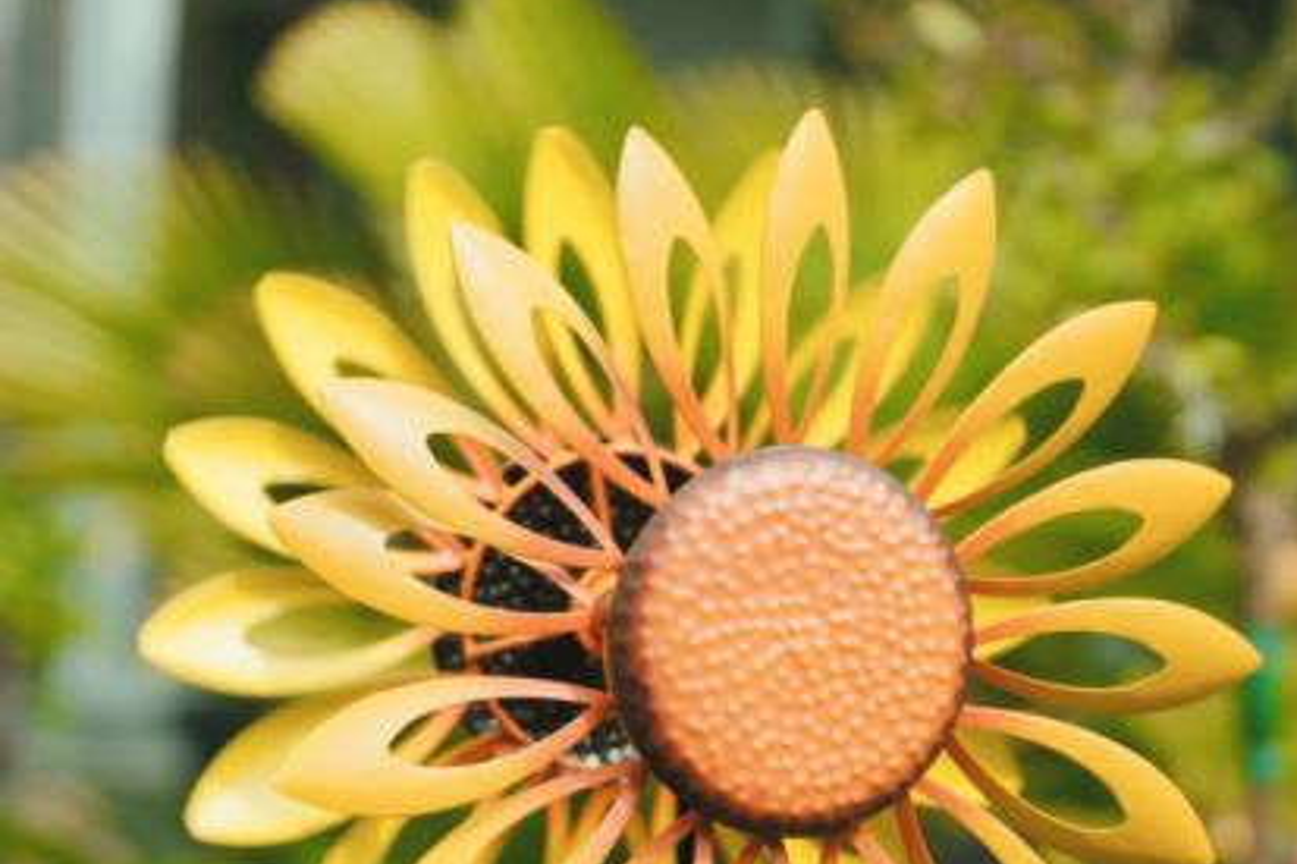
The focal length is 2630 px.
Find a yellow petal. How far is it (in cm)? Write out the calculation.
Position in the image: (416, 787)
Edge pixels: (277, 780), (613, 705)
Span in pixels = sqrt((613 - 277)**2 + (780 - 705)**2) = 344 px
Physical span ~ 10.6 cm
Depth = focal length * physical span / span in pixels = 2630 * 10.6 / 344 = 81.0 cm
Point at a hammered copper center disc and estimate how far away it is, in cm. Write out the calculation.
Position in the image: (789, 642)
Edge pixels: (761, 831), (818, 450)
Span in pixels = sqrt((818 - 761)**2 + (831 - 450)**2) = 385 px
Physical span ~ 12.1 cm
Depth = focal length * physical span / span in pixels = 2630 * 12.1 / 385 = 82.7 cm
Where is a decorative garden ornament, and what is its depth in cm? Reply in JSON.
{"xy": [679, 633], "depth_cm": 82.0}
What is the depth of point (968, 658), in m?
0.847
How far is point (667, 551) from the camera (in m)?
0.821
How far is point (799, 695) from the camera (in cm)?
82.7
